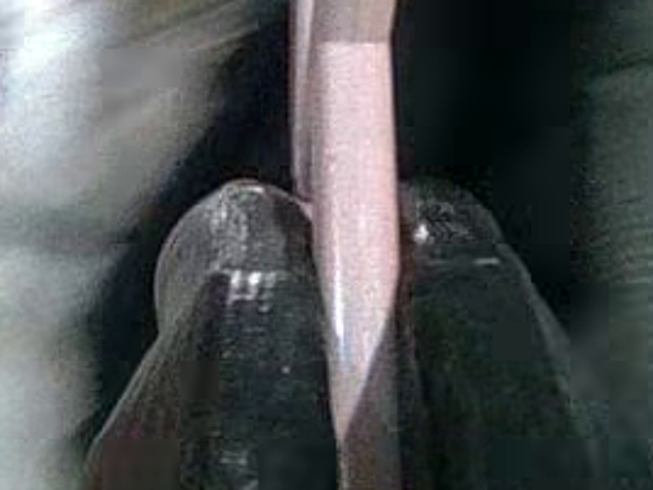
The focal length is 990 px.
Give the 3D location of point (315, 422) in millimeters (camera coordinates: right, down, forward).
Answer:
(-1, 11, 65)

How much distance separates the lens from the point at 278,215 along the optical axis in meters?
0.081

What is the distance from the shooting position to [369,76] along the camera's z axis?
0.081m

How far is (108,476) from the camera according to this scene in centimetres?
6.6

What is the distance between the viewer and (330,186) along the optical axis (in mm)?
77

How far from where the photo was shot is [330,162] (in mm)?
78

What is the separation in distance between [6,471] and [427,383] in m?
0.913

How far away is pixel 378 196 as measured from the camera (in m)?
0.077

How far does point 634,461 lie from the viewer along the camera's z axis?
6.8cm

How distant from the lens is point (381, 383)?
0.232ft

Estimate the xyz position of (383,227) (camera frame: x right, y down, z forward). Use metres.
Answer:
(0.004, -0.001, 0.076)

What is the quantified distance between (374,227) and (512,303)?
12 mm

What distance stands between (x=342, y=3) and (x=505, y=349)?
31 millimetres

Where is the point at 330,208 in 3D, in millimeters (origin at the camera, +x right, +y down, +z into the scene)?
(0, -3, 77)

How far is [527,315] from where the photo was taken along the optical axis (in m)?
0.073
